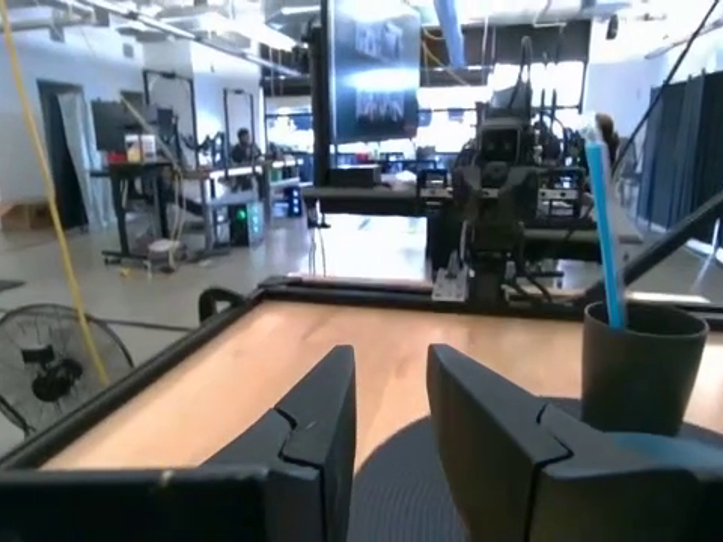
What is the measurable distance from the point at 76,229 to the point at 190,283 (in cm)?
304.0

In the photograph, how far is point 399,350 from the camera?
24.59 inches

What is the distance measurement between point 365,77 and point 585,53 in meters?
4.539

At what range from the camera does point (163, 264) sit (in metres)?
4.507

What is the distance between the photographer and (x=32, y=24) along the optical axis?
5256 millimetres

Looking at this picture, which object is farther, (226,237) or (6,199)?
(6,199)

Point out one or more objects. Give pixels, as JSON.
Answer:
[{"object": "blue utensil", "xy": [604, 226]}]

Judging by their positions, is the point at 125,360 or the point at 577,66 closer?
the point at 125,360

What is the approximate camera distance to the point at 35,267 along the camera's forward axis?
4.501m

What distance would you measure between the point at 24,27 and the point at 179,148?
8.465 feet

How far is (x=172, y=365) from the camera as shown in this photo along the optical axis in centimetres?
57.2

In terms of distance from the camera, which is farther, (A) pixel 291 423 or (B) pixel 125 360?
(B) pixel 125 360

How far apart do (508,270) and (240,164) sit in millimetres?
4924

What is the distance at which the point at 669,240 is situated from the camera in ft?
2.208

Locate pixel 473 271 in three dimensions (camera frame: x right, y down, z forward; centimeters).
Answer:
(17.2, 0.1, 76.3)

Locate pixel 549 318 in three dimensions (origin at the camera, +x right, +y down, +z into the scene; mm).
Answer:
(276, 70, 730)

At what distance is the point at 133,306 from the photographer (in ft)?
11.371

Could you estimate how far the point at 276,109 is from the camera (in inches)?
218.99
